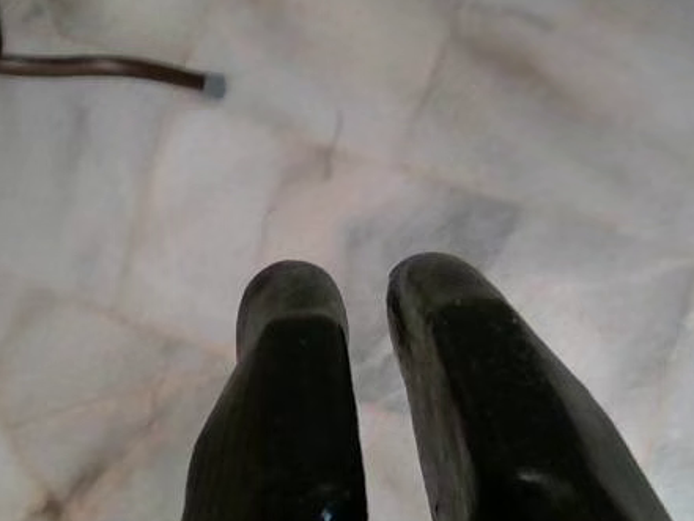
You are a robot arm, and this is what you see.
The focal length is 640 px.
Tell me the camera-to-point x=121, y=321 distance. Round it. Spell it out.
Sixty-seven centimetres.
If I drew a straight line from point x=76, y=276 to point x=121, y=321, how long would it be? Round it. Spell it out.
Eight centimetres.
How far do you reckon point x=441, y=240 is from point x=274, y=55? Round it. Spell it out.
Twenty-nine centimetres.
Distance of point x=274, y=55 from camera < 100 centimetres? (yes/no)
Yes.
